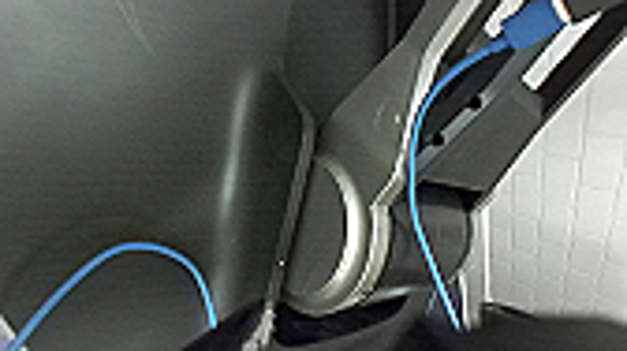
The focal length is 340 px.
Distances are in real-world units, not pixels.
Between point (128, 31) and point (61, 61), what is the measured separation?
0.136ft

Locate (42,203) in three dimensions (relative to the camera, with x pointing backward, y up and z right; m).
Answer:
(-0.183, -0.010, -0.146)

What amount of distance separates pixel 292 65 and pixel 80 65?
18.0 cm

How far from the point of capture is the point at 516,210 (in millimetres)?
1033

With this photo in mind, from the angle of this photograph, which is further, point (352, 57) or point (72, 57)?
point (352, 57)

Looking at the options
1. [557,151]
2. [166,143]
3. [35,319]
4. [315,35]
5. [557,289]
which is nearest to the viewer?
[35,319]

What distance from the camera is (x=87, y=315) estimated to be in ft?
0.671

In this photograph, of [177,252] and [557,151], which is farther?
[557,151]

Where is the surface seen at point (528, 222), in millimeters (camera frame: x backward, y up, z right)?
(-1023, -114, 670)

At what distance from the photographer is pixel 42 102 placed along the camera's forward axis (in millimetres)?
179

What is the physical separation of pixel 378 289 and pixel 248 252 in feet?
0.330

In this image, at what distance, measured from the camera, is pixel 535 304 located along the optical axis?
116.7 cm

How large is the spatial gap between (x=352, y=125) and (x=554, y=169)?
89.9 centimetres

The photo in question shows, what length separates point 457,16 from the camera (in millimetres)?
203

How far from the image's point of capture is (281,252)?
9.82 inches

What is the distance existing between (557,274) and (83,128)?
50.21 inches

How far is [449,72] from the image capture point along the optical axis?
17.3 cm

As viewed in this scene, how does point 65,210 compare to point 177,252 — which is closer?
point 65,210

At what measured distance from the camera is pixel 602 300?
0.970 metres

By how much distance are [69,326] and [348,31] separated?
360mm

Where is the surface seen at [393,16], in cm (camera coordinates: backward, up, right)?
(-42.8, 21.5, 10.8)

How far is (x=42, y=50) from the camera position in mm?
177

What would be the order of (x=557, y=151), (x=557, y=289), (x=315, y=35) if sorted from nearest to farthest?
(x=315, y=35)
(x=557, y=151)
(x=557, y=289)
